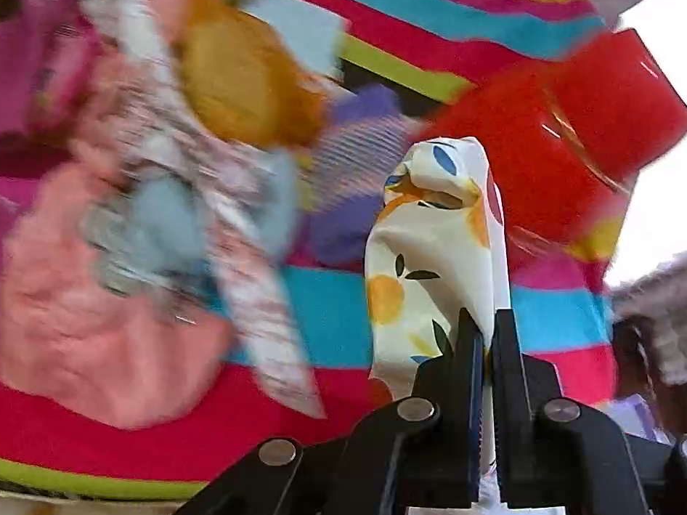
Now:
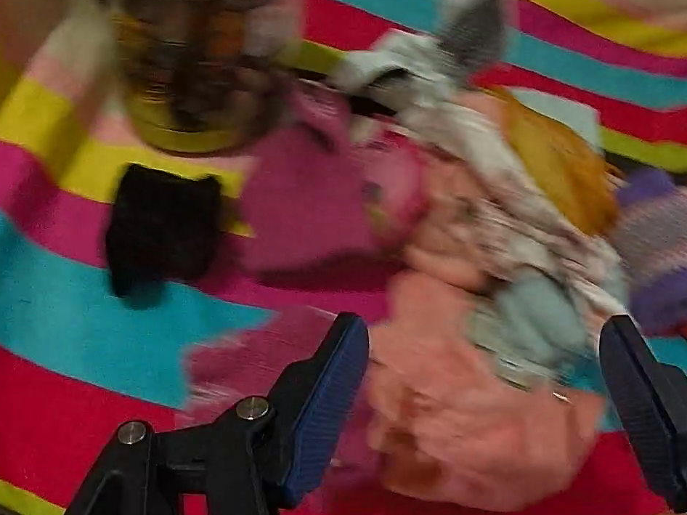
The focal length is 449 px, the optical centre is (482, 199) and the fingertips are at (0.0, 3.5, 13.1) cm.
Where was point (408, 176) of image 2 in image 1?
[73, 63]
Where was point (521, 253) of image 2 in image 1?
[149, 149]
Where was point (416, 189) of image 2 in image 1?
[80, 75]
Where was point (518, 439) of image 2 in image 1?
[120, 350]
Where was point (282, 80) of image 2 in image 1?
out of view
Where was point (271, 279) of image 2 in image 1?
out of view
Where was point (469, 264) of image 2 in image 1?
[115, 158]
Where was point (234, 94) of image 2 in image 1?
out of view
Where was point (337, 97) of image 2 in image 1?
out of view
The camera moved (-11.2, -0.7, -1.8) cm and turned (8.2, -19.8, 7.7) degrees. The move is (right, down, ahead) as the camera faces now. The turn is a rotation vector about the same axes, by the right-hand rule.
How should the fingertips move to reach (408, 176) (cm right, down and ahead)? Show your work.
Match in image 1: (73, 63)
Lens distortion: too large to triangulate
Depth by eye: about 23.9 cm
Right of the camera = (x - centre x) * depth / focal length = (408 - 482) * 23.9 / 449 = -3.9 cm
Down from the camera = (y - centre y) * depth / focal length = (176 - 199) * 23.9 / 449 = -1.2 cm
From the fingertips = (right, down, depth) - fingertips = (-3.9, -1.2, 23.9) - (0.0, 3.5, 13.1) = (-3.9, -4.7, 10.8) cm
Between the fingers? no
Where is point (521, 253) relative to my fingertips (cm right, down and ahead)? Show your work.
Match in image 1: (149, 149)
Lens distortion: too large to triangulate
Depth by eye: about 23.3 cm
Right of the camera = (x - centre x) * depth / focal length = (521 - 482) * 23.3 / 449 = 2.0 cm
Down from the camera = (y - centre y) * depth / focal length = (253 - 199) * 23.3 / 449 = 2.8 cm
From the fingertips = (right, down, depth) - fingertips = (2.0, 2.8, 23.3) - (0.0, 3.5, 13.1) = (2.0, -0.7, 10.2) cm
Between the fingers? no
